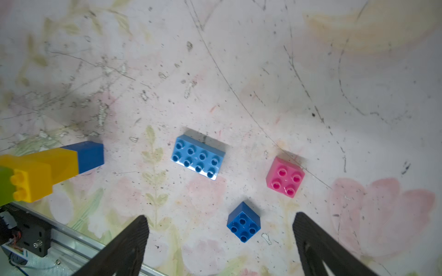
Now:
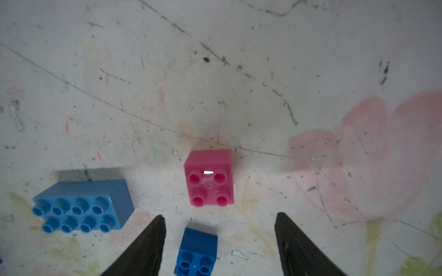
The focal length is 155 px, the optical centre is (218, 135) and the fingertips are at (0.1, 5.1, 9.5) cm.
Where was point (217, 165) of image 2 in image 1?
[297, 171]
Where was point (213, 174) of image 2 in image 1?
[293, 175]
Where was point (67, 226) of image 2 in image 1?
[188, 162]
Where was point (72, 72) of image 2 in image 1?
[237, 85]
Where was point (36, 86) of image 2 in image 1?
[212, 81]
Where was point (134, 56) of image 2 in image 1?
[275, 94]
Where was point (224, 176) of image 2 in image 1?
[299, 179]
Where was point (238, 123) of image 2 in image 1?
[312, 155]
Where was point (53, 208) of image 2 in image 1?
[188, 148]
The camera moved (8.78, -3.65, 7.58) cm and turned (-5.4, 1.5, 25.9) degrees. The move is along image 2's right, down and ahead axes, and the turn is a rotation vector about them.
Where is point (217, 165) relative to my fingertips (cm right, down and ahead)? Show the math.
Match in image 1: (297, 171)
Lens distortion: small
Without the rotation = (297, 171) rotated by (5.4, -1.5, -25.9) degrees = (296, 120)
Disparity in x = 296 - 217 = 79 px
Pixels from centre = 296 - 218 = 78 px
Depth = (focal length × move right - pixels from centre × move ahead) / disparity = (155 × 8.78 - 78 × 7.58) / 79 = (1360.9 - 591.24) / 79 = 769.66 / 79 = 9.7 cm
Right of the camera = (x - centre x) × depth / focal length = (217 - 218) × 9.7 / 155 = -0.1 cm
Down from the camera = (y - centre y) × depth / focal length = (165 - 135) × 9.7 / 155 = 1.9 cm
Offset = (right, down, depth) - fingertips = (-0.1, 1.9, 9.7) - (0.1, 5.1, 9.5) = (-0.2, -3.2, 0.2) cm
If I closed now, would that point be between the fingertips? no
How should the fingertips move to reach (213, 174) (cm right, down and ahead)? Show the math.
Match in image 1: (293, 175)
Lens distortion: small
Without the rotation = (293, 175) rotated by (5.4, -1.5, -25.9) degrees = (294, 125)
Disparity in x = 294 - 213 = 81 px
Pixels from centre = 294 - 218 = 76 px
Depth = (focal length × move right - pixels from centre × move ahead) / disparity = (155 × 8.78 - 76 × 7.58) / 81 = (1360.9 - 576.08) / 81 = 784.82 / 81 = 9.7 cm
Right of the camera ≈ -0.4 cm
Down from the camera ≈ 2.3 cm
Offset = (right, down, depth) - fingertips = (-0.4, 2.3, 9.7) - (0.1, 5.1, 9.5) = (-0.5, -2.8, 0.2) cm
If I closed now, would that point be between the fingertips? no
